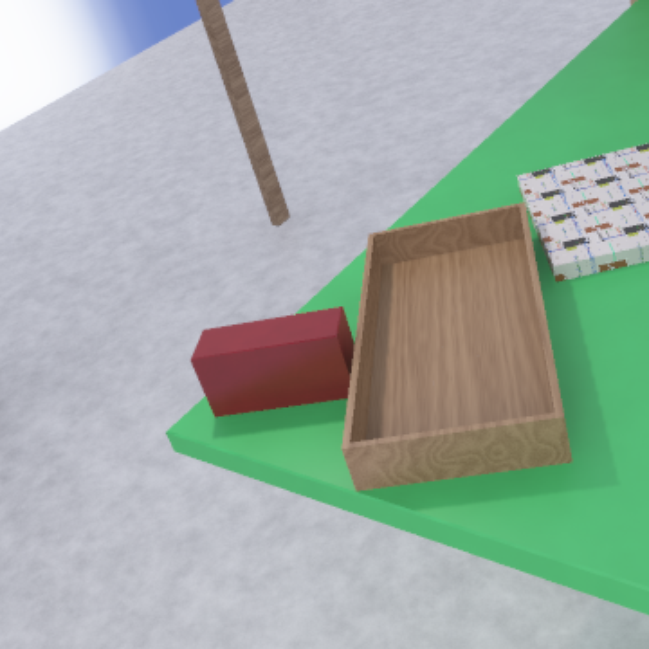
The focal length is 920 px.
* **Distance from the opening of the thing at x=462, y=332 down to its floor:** 1.6 inches
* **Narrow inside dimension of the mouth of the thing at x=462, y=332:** 6.6 inches
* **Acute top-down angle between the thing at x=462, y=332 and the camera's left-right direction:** 84°
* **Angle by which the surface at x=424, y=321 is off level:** 0°
